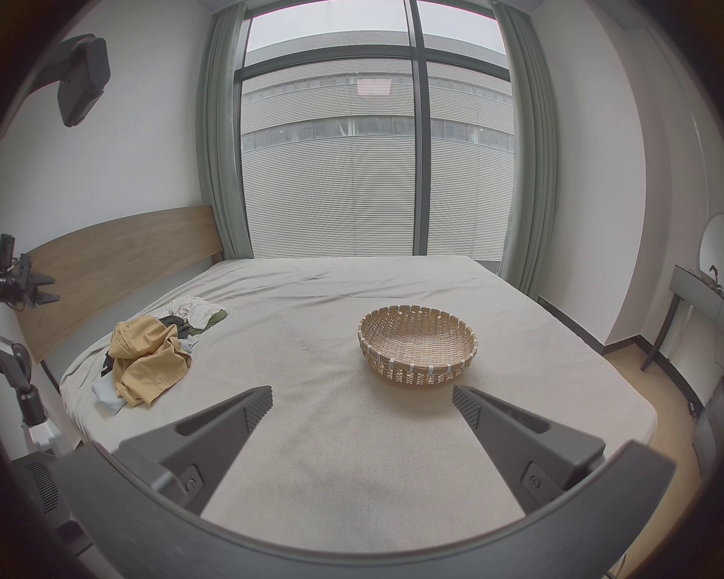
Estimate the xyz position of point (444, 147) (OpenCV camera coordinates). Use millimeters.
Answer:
(567, -984, 1101)

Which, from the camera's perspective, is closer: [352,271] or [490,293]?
[490,293]

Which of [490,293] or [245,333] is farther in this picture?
[490,293]

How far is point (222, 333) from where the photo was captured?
0.560 metres

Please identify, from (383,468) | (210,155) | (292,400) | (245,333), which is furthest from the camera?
(210,155)

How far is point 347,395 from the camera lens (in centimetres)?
36.4

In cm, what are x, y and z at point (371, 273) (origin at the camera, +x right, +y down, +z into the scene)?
(4.9, -9.2, 103.3)

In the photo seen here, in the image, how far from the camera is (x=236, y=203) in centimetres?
124.4

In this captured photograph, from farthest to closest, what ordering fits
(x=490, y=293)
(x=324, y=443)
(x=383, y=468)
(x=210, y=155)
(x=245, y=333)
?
(x=210, y=155) → (x=490, y=293) → (x=245, y=333) → (x=324, y=443) → (x=383, y=468)

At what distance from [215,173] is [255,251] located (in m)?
0.693

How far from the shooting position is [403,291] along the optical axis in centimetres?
81.8

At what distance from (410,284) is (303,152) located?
1.234 metres

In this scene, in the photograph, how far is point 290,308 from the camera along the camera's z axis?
701 mm

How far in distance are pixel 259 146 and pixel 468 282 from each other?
1.734 m

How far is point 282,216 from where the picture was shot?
140.6 centimetres

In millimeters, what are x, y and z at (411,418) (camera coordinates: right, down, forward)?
(88, 230, 307)

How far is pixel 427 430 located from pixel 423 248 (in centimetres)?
126.8

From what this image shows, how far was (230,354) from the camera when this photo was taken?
47.2 centimetres

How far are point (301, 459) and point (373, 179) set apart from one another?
5.020ft

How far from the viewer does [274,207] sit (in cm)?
138.2

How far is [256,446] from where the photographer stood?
0.259 metres

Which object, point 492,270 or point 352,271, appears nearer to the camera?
point 352,271

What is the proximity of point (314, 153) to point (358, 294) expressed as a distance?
1.157 metres
